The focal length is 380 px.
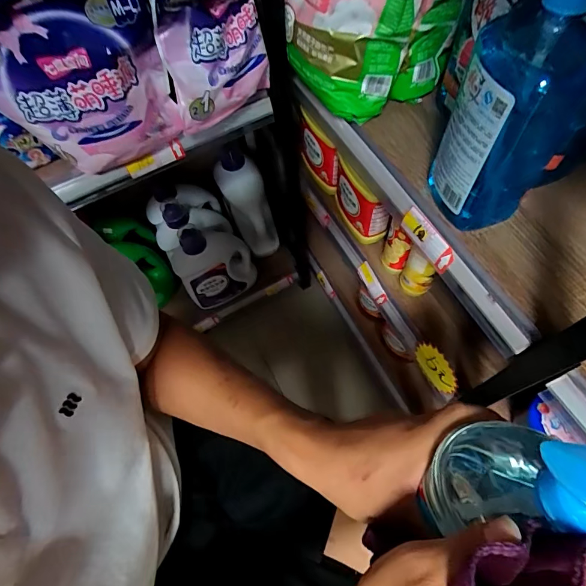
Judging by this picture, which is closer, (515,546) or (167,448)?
(515,546)

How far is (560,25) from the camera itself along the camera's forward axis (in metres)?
0.30

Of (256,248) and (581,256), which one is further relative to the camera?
(256,248)

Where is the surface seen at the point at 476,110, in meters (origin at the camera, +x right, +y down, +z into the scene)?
(0.175, -0.174, 0.361)

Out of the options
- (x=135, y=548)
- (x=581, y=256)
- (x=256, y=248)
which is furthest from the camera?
(x=256, y=248)

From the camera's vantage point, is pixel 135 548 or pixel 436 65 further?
pixel 436 65

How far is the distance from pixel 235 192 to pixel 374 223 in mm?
446

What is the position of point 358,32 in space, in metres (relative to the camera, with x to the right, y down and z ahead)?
(0.082, -0.324, 0.471)

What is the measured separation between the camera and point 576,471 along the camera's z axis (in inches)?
7.49

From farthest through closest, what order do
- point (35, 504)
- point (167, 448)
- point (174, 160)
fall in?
point (174, 160) > point (167, 448) > point (35, 504)

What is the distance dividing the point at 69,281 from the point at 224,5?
45.4 cm

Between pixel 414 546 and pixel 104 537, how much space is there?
242 millimetres

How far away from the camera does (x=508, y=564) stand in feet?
0.63

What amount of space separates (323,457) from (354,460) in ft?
0.08

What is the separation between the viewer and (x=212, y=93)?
528 mm

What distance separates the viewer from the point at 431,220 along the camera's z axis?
501 millimetres

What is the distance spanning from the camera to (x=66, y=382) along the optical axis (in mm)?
251

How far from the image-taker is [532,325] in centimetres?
42.0

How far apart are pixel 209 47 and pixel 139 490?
0.53m

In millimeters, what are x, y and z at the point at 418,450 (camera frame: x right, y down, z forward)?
(91, 114, 275)

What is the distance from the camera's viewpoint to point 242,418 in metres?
0.33

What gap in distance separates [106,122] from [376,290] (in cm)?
53.4

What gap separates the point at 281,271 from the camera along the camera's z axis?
1.15 metres
